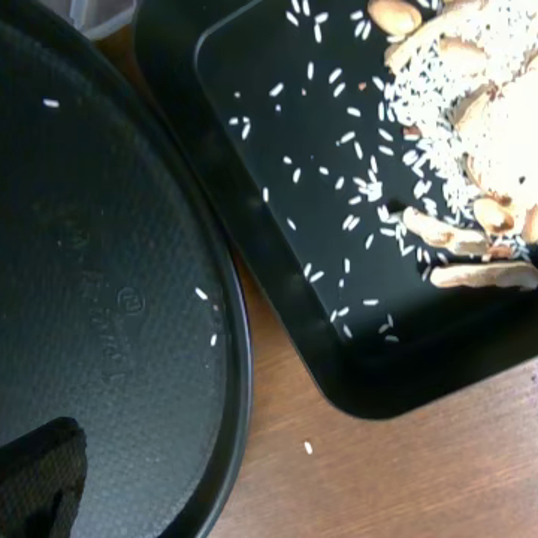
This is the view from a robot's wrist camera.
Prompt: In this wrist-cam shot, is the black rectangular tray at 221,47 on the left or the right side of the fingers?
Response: Easy: left.

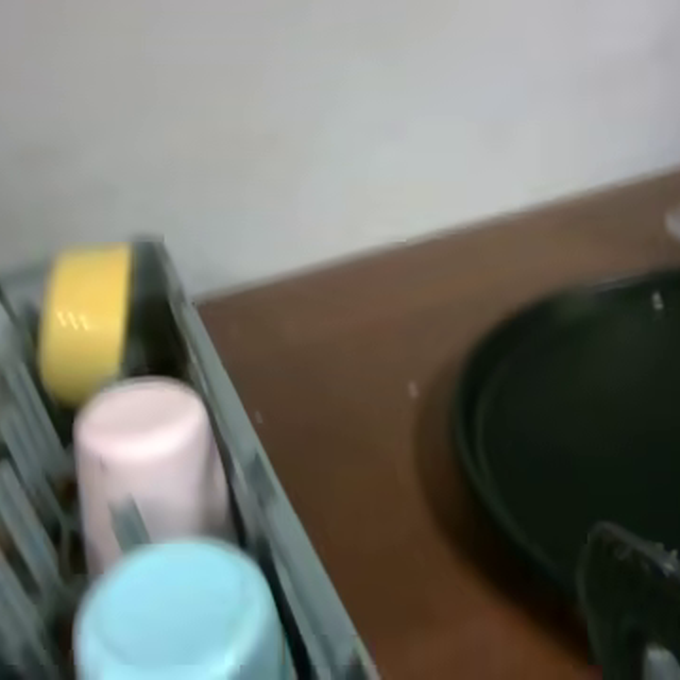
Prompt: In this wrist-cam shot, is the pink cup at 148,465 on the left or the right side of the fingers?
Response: Easy: left.

